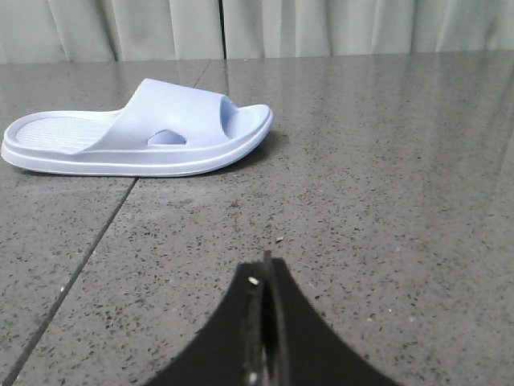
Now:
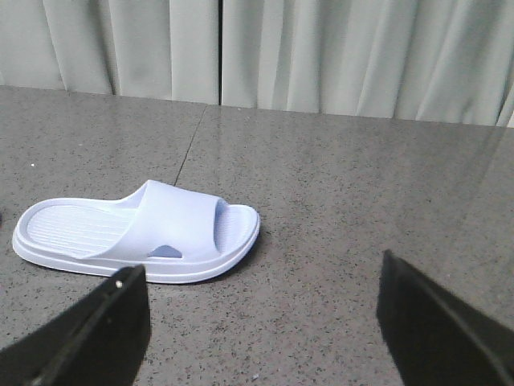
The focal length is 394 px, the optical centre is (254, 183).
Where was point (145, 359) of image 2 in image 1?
[148, 233]
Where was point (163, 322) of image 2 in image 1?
[169, 205]
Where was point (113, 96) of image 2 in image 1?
[116, 61]
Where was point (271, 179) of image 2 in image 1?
[283, 100]
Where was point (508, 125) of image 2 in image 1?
out of view
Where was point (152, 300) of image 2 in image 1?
[156, 190]
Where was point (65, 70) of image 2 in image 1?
[65, 38]
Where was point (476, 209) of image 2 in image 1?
out of view
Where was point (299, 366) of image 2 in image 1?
[332, 228]
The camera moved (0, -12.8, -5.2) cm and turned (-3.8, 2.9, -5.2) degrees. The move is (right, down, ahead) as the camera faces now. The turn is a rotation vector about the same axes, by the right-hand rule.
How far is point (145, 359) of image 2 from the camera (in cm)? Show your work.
In image 1: (148, 233)
Lens distortion: small
Without the rotation = (148, 233) rotated by (3.8, -2.9, 5.2) degrees = (124, 196)
Parallax in y = 196 − 359 = -163 px
Pixels from centre = 196 − 183 = 13 px
Depth = (focal length × move down − pixels from centre × move ahead) ÷ parallax = (394 × (-12.8) − 13 × (-5.2)) ÷ (-163) = (-5043.2 − (-67.6)) ÷ (-163) = -4975.6 ÷ (-163) = 30.5 cm
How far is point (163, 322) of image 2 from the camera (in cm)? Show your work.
In image 1: (169, 205)
Lens distortion: small
Without the rotation = (169, 205) rotated by (3.8, -2.9, 5.2) degrees = (148, 170)
Parallax in y = 170 − 322 = -152 px
Pixels from centre = 170 − 183 = -13 px
Depth = (focal length × move down − pixels from centre × move ahead) ÷ parallax = (394 × (-12.8) − (-13) × (-5.2)) ÷ (-152) = (-5043.2 − 67.6) ÷ (-152) = -5110.8 ÷ (-152) = 33.6 cm
